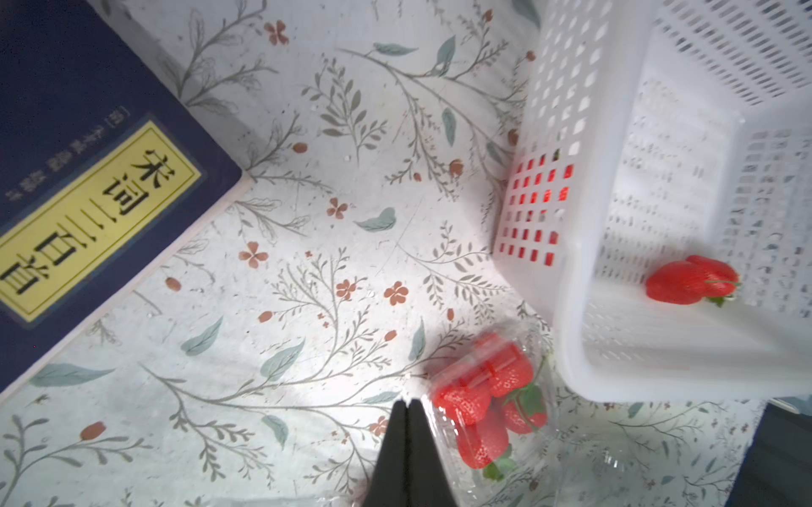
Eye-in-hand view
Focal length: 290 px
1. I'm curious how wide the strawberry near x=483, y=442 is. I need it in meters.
0.037
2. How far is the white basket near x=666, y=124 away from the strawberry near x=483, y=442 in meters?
0.312
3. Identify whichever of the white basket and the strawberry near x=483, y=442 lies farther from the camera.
white basket
